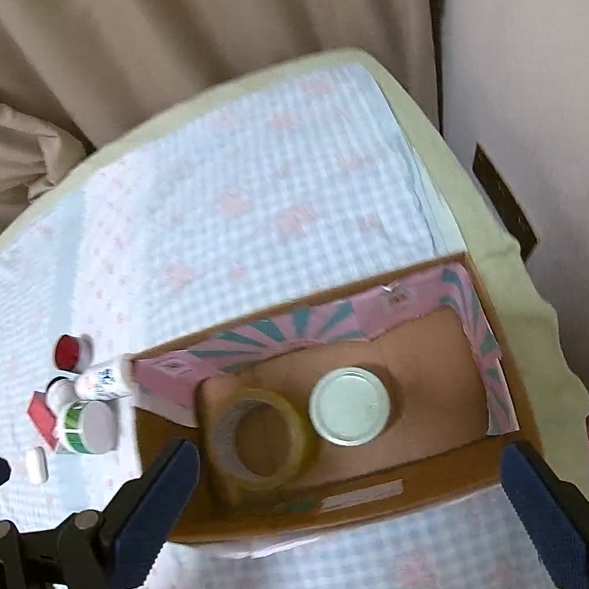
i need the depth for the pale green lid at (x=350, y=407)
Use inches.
Around 11.7 in.
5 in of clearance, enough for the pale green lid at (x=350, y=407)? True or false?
true
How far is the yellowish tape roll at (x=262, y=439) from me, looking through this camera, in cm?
The yellowish tape roll at (x=262, y=439) sits about 34.0 cm away.
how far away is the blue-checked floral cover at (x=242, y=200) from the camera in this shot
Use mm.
About 426 mm from the camera.
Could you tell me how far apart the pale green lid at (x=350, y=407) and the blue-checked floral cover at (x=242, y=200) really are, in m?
Around 0.305 m.
